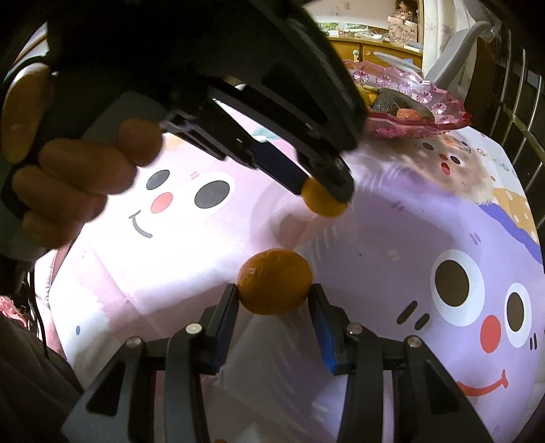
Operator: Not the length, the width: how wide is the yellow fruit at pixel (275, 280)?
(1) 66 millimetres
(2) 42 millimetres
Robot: 2
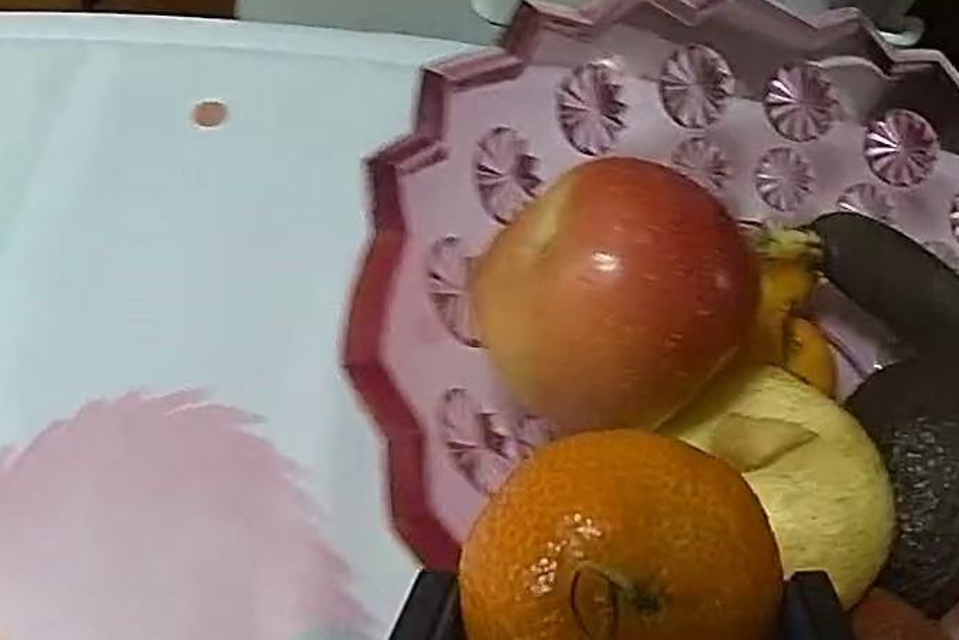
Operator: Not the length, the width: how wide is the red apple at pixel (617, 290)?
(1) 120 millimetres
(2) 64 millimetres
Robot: 2
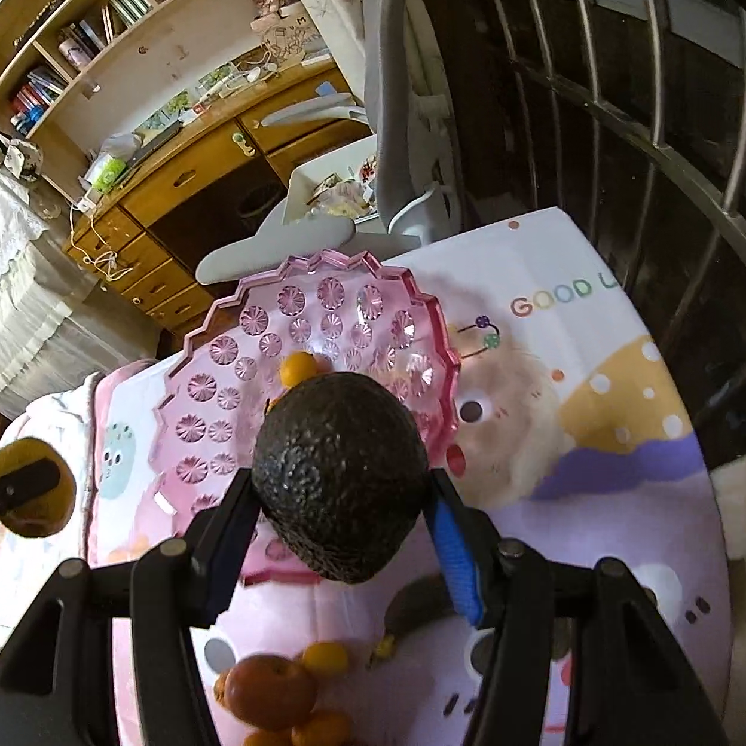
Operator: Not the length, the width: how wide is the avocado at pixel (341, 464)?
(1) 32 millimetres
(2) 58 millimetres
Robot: 2
